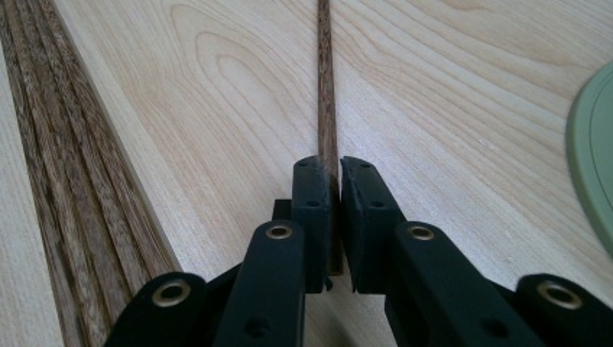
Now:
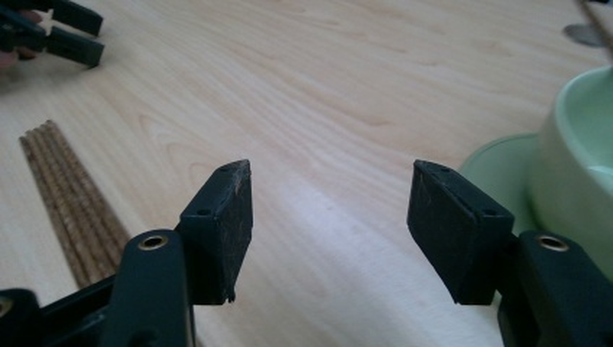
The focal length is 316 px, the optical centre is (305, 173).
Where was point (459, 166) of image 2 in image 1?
[587, 77]
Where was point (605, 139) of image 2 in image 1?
out of view
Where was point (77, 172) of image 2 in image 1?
[50, 24]
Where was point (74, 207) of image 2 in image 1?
[39, 64]
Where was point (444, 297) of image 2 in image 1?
[547, 255]
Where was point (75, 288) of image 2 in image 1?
[25, 164]
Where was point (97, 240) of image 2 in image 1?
[61, 108]
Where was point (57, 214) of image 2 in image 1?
[16, 71]
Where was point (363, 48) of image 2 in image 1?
out of view
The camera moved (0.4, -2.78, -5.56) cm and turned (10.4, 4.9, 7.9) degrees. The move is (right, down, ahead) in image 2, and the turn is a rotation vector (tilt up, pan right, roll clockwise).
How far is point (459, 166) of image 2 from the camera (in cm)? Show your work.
Match in image 1: (587, 77)
Lens distortion: small
Without the rotation = (587, 77) rotated by (-10.4, -4.9, -7.9) degrees = (521, 109)
Shift in x = 521 - 459 = 62 px
Pixels from centre = 521 - 305 = 216 px
Depth = (focal length * move right - pixels from centre * move ahead) / shift = (316 * 0.4 - 216 * (-5.56)) / 62 = (126.4 - (-1200.96)) / 62 = 1327.36 / 62 = 21.4 cm
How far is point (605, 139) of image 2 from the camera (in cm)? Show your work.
Match in image 1: out of view, so can't triangulate
Depth by eye: about 18.1 cm
